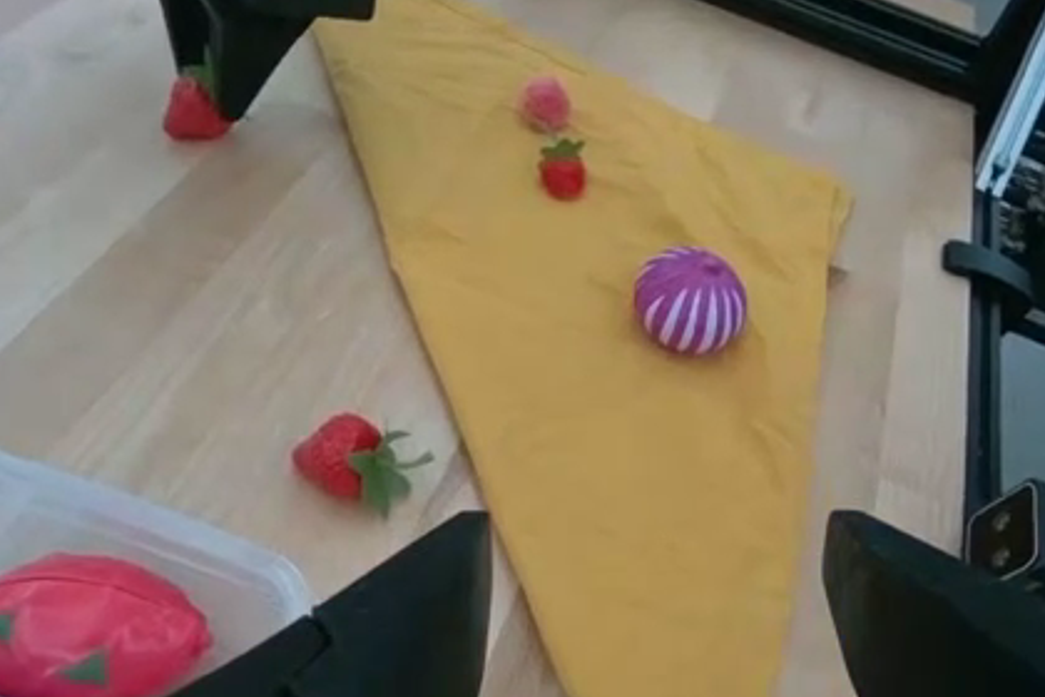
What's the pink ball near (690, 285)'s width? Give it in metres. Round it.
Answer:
roughly 0.05 metres
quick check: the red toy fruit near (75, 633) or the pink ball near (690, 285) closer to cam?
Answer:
The red toy fruit is nearer the lens.
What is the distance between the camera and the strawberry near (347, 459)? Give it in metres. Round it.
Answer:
The camera is 0.30 metres from the strawberry near (347, 459).
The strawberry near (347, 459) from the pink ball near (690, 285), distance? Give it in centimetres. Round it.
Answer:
roughly 17 centimetres
